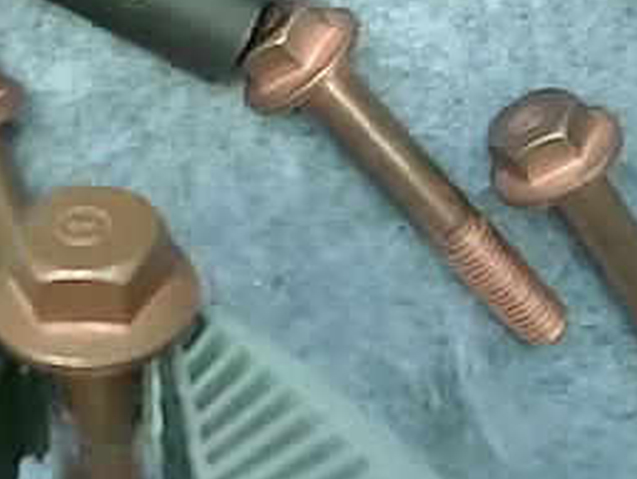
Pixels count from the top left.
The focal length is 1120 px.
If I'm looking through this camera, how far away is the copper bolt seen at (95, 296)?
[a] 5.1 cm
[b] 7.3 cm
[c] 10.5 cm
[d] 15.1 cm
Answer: [c]
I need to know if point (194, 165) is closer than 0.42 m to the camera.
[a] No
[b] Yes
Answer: [b]
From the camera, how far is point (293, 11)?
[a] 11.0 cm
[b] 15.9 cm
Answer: [b]
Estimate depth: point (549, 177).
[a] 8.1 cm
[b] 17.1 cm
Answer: [b]
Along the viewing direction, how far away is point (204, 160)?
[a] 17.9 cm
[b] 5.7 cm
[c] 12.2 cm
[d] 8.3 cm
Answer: [a]
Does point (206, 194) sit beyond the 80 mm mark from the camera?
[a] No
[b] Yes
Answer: [b]
